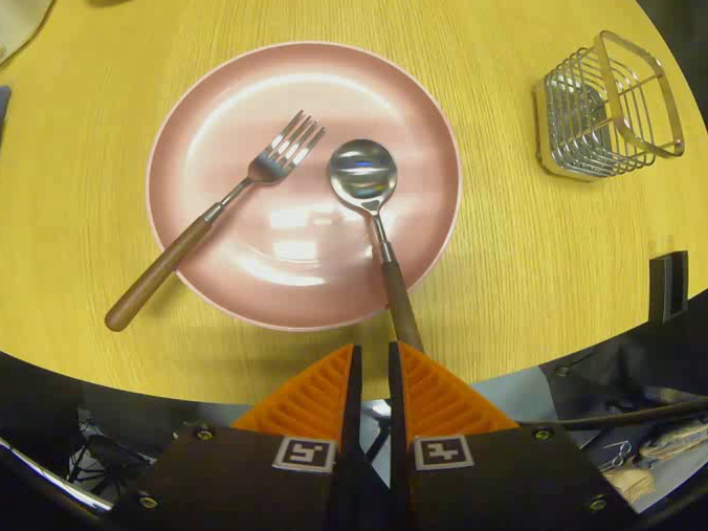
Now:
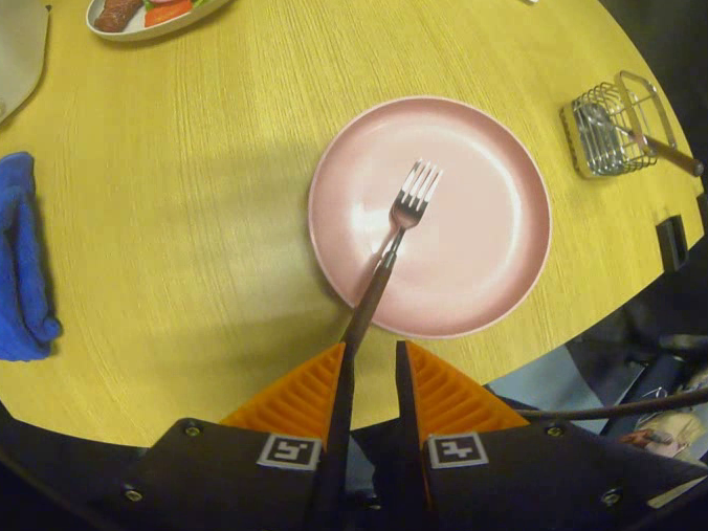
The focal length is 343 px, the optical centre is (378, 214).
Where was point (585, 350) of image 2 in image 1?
[570, 388]
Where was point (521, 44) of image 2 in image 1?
[499, 11]
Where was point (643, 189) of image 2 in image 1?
[641, 207]
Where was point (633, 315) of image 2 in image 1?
[626, 361]
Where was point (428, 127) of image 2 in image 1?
[319, 75]
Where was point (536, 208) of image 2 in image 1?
[444, 186]
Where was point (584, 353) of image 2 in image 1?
[567, 390]
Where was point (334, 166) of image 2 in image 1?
[198, 107]
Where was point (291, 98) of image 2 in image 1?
[202, 48]
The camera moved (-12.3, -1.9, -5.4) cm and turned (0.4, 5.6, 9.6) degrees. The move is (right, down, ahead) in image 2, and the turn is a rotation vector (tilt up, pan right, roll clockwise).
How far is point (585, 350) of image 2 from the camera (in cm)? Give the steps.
In image 1: (570, 388)
Lens distortion: too large to triangulate
Depth by eye ≈ 99.0 cm
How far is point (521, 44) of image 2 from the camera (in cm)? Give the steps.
In image 1: (499, 11)
Lens distortion: too large to triangulate
Depth by eye ≈ 35.8 cm
